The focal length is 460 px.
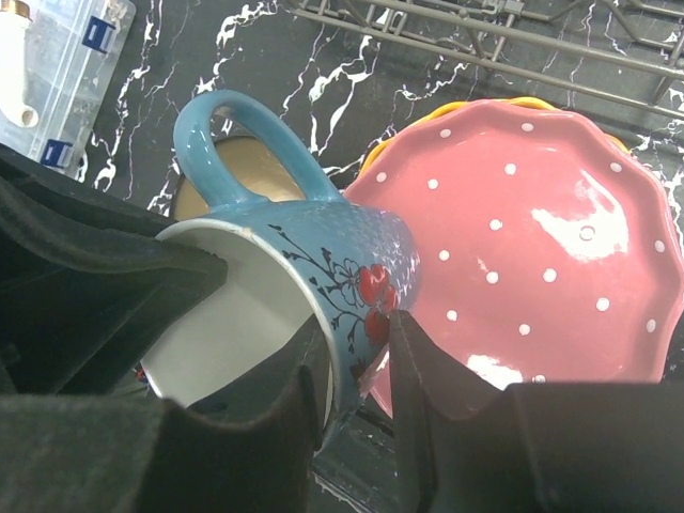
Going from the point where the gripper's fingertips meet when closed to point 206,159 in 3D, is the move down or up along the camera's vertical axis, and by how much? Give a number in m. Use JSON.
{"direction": "up", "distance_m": 0.051}

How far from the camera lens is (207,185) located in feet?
0.481

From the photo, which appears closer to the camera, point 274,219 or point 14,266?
point 14,266

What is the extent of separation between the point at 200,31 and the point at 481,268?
0.325 meters

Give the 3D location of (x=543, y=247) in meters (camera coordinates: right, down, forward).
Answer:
(0.113, -0.005, 0.254)

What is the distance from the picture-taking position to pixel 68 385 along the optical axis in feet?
0.431

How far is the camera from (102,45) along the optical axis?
42.4 cm

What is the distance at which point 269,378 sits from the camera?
0.296 ft

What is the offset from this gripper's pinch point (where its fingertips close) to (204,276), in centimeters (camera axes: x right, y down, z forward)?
(-5.2, -1.4, 1.1)

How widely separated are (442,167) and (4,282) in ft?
0.764

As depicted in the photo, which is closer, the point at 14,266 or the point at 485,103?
the point at 14,266

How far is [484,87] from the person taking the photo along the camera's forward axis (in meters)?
0.312

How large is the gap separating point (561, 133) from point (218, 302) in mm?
198

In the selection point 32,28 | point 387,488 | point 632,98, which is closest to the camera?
point 632,98

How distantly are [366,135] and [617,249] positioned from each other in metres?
0.192

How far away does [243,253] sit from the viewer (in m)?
0.163

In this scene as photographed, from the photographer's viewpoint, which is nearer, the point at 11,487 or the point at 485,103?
the point at 11,487

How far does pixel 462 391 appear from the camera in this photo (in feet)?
0.262

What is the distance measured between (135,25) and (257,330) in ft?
1.296

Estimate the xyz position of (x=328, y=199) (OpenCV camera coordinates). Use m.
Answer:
(-0.005, -0.022, 0.182)

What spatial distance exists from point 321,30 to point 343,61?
0.033 m

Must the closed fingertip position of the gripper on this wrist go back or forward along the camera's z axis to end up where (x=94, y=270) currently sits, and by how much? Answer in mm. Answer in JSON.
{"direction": "back", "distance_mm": 46}

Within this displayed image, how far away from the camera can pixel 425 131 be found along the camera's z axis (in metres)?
0.272

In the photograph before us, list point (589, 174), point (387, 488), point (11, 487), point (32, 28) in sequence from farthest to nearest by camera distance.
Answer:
point (32, 28), point (387, 488), point (589, 174), point (11, 487)

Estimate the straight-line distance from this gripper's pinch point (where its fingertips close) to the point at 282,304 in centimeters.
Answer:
4.2

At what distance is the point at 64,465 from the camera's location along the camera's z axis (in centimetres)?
3.1

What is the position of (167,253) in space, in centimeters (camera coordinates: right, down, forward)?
(-4.9, -0.1, 13.4)
